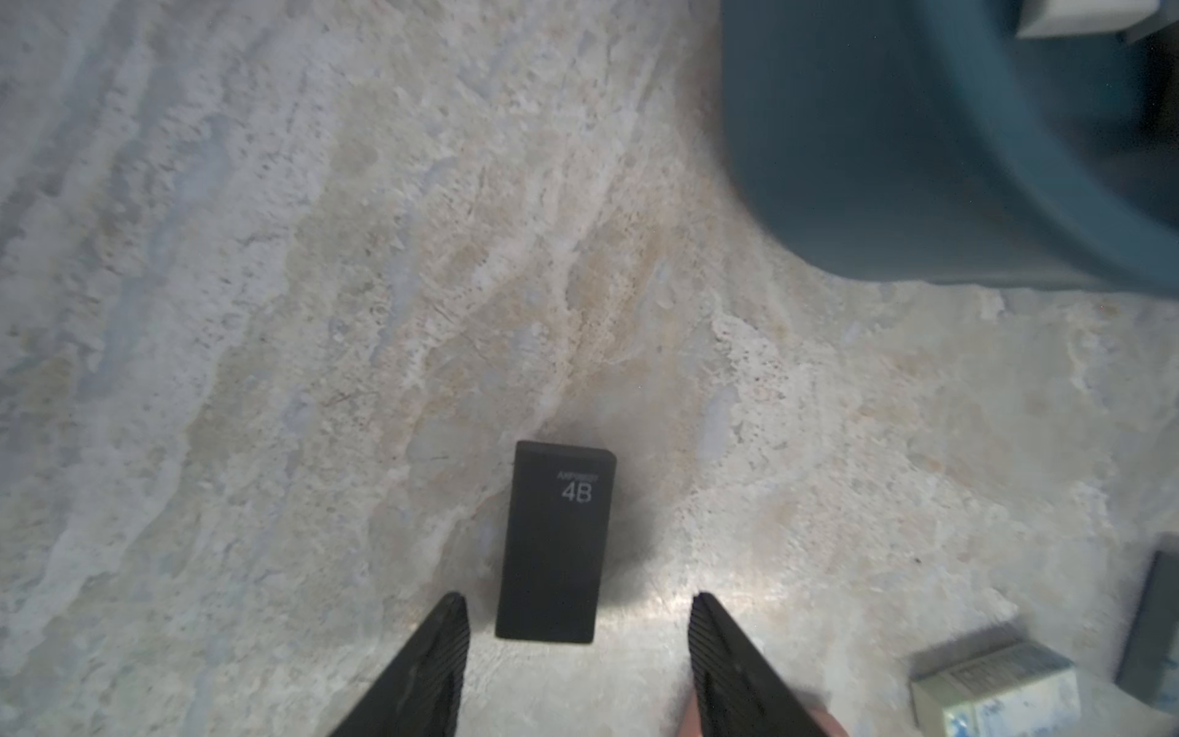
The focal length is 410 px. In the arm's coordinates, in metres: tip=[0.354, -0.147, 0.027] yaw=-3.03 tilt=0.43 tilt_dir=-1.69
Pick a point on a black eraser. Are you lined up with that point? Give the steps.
Black eraser: pixel (554, 543)
Where the gripper would land: (579, 593)
Gap right in the picture ≈ -0.007 m
Gap up in the picture ≈ 0.012 m
Picture right, in the arm's axes = (cos(yaw), sin(yaw)) = (cos(-3.03), sin(-3.03)) = (-0.994, -0.111)
Picture up, in the arm's axes = (-sin(yaw), cos(yaw)) = (0.111, -0.994)
Move = gap right × picture right + gap up × picture up = -0.007 × (-0.994, -0.111) + 0.012 × (0.111, -0.994) = (0.008, -0.011) m
Target = tip + move = (0.354, -0.147) + (0.008, -0.011) = (0.362, -0.158) m
Length of the move = √(0.008² + (-0.011)²) = 0.014 m
Lined up (within 0.02 m)? 0.014 < 0.02, so yes
